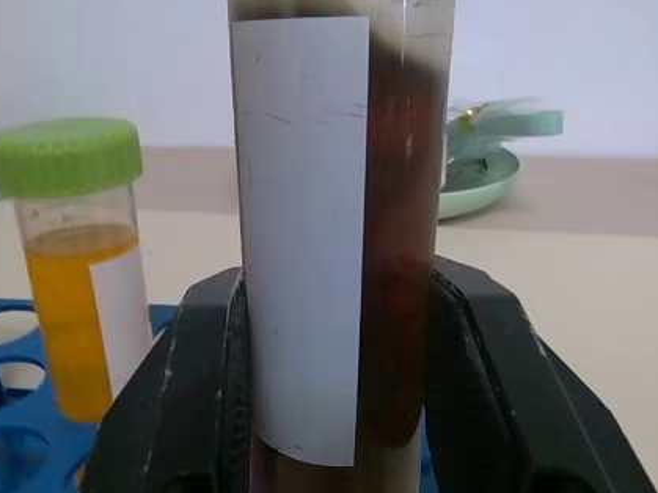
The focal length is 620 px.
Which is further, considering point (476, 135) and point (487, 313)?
point (476, 135)

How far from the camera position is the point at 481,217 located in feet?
1.42

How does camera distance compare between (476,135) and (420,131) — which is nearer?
(420,131)

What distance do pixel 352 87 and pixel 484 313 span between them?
0.03 m

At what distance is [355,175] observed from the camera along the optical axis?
0.07m

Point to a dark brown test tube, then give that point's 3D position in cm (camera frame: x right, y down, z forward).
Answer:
(329,230), at (0.0, -0.2, 7.3)

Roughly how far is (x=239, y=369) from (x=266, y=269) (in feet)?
0.04

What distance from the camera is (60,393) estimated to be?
0.16 metres

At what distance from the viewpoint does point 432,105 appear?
0.08 metres

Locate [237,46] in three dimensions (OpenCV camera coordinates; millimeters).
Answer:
(-11, -24, 73)

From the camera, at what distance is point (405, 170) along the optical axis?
0.07m

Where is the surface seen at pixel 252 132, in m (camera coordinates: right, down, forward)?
(-0.009, -0.014, 0.074)

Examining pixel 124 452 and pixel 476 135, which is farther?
pixel 476 135

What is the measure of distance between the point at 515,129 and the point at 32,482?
0.34 meters

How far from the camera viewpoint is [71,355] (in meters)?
0.15

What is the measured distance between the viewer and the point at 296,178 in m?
0.07

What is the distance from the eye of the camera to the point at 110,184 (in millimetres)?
142

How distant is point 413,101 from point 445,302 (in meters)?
0.03
